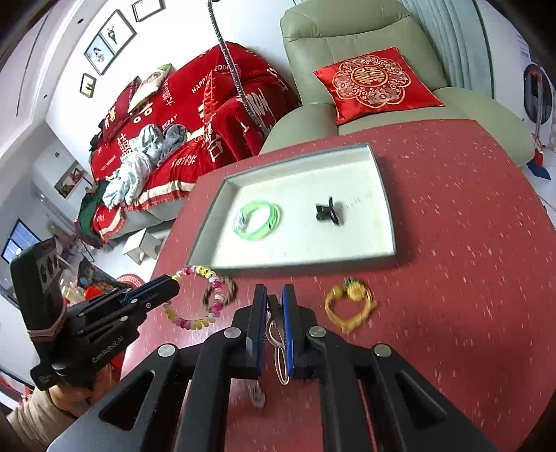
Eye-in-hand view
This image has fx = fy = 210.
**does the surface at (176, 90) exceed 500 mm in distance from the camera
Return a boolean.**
True

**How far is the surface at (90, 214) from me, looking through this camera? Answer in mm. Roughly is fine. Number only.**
1804

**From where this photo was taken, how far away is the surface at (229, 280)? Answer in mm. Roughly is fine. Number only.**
304

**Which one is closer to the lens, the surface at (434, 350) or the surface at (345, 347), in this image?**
surface at (345, 347)

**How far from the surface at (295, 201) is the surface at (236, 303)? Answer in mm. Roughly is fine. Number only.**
183

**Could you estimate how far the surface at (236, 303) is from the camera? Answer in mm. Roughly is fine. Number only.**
281

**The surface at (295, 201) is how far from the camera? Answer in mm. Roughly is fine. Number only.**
342

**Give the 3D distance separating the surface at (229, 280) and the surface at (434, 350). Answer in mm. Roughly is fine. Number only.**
279

